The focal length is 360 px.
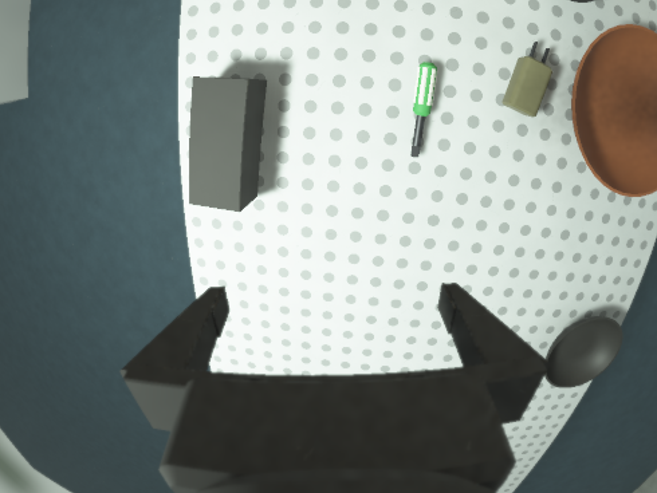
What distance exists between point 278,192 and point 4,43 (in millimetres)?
1378

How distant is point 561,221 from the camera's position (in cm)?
30.7

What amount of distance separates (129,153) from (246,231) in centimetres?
88.6

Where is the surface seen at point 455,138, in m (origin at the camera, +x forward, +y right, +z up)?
(0.294, 0.113, 0.097)

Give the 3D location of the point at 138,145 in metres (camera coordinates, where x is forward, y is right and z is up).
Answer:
(0.977, -0.599, 0.312)

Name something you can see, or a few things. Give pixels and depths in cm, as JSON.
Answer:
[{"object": "bowl", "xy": [632, 110], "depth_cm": 24.2}, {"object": "screwdriver", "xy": [423, 101], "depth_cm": 27.0}, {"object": "plug", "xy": [528, 83], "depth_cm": 23.9}, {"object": "box", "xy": [225, 141], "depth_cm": 27.6}]

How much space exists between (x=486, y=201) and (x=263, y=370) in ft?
1.112

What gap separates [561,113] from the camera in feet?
0.869

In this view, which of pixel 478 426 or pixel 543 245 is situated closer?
pixel 478 426

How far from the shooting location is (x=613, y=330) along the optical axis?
1.077 ft

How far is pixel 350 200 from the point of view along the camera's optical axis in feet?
1.090

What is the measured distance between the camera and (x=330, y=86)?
291mm

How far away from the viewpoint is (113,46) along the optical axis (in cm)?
85.0

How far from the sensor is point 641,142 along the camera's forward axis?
0.251 metres

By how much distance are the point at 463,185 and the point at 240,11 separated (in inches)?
10.42

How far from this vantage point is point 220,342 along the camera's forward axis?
1.424ft
